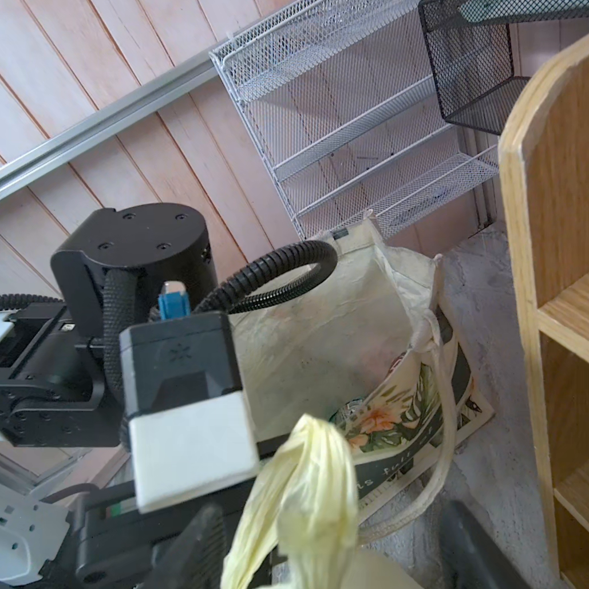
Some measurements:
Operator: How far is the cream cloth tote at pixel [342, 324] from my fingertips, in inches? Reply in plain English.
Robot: approx 15.9 inches
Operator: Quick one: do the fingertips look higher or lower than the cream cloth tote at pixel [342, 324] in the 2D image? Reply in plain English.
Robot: The fingertips are lower in the 2D image.
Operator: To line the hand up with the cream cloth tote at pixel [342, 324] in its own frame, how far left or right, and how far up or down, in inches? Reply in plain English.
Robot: Move 0.8 inches to the right and 6.2 inches down.
